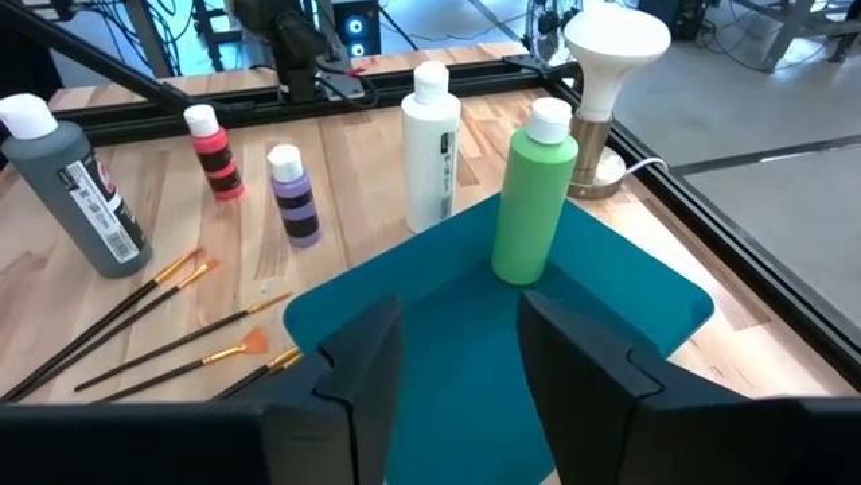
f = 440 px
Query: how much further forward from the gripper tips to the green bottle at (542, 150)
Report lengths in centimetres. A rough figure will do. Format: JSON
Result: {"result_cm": 21}
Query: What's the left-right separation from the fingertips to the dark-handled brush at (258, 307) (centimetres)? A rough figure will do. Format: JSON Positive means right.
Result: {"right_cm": -16}
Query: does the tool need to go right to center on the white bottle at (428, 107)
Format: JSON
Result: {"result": false}
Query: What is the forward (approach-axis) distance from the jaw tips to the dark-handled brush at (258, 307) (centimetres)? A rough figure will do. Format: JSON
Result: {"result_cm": 24}
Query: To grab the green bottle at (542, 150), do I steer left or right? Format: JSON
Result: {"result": "right"}
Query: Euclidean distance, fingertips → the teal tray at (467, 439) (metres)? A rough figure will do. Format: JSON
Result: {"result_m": 0.23}
